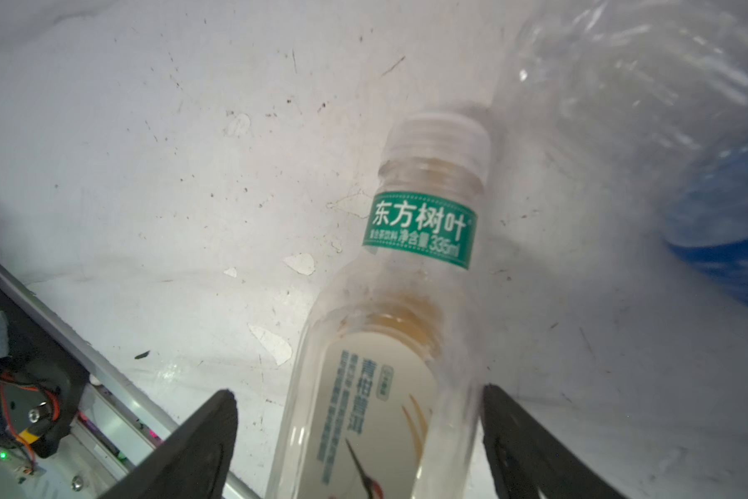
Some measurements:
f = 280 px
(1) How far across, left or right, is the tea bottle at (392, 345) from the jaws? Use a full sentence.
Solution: For the fingers to line up with the tea bottle at (392, 345), the hand should shift 1.2 cm to the right.
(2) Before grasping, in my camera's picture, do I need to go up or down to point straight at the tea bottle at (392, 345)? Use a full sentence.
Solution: In the wrist camera image, pointing straight at the tea bottle at (392, 345) requires the gripper to move up.
